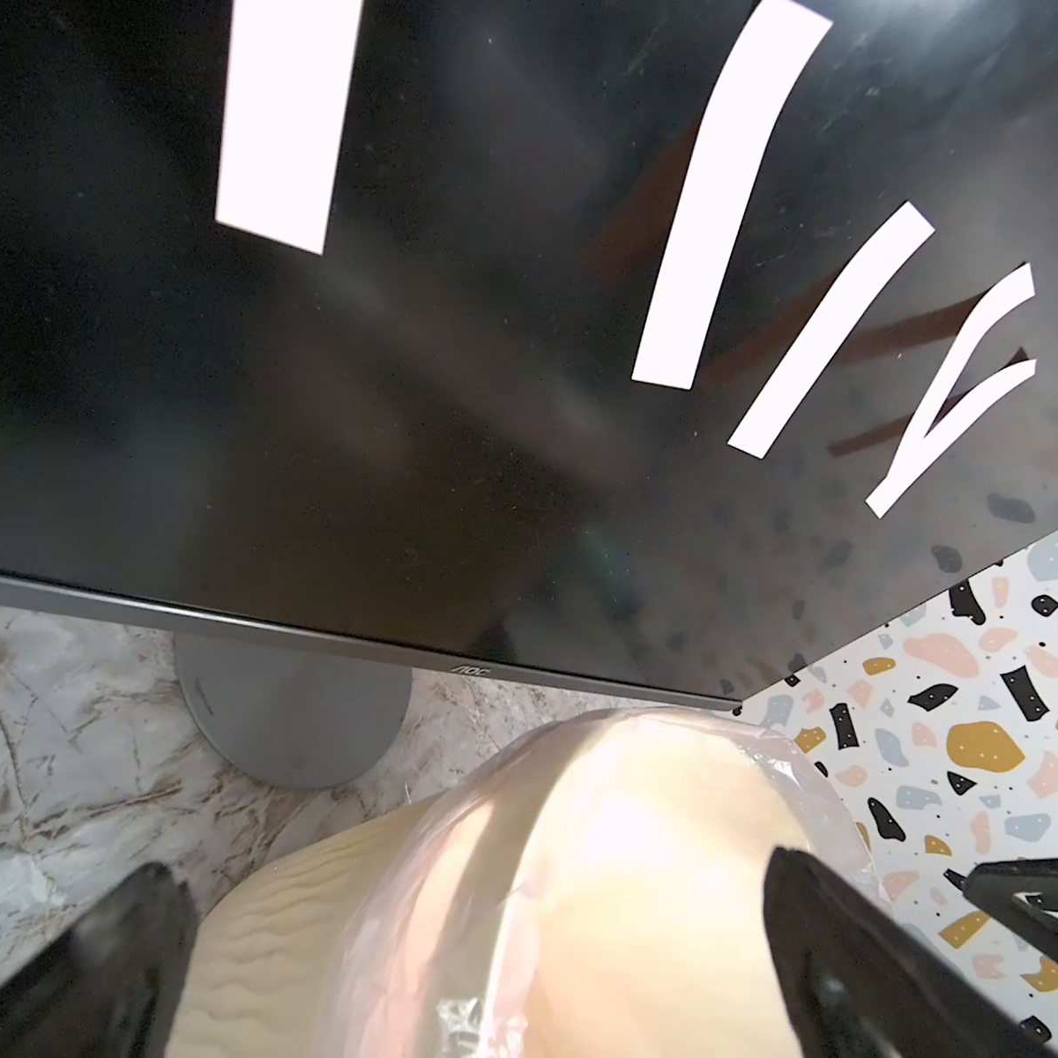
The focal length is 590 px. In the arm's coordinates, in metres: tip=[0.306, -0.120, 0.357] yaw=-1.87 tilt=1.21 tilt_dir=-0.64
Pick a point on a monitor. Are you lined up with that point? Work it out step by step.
Monitor: at (10, 367)
Spot straight below the gripper: (43, 960)
Error right in the picture ≈ -0.094 m
Error up in the picture ≈ 0.101 m
Picture right, in the arm's axes = (cos(yaw), sin(yaw)) = (cos(-1.87), sin(-1.87)) = (-0.295, -0.956)
Picture up, in the arm's axes = (-sin(yaw), cos(yaw)) = (0.956, -0.295)
Move = error right × picture right + error up × picture up = -0.094 × (-0.295, -0.956) + 0.101 × (0.956, -0.295) = (0.124, 0.060) m
Goal = tip + move = (0.306, -0.120) + (0.124, 0.060) = (0.430, -0.060) m
Length of the move = √(0.124² + 0.060²) = 0.138 m
Lined up (within 0.02 m)? 0.138 ≥ 0.02, so no
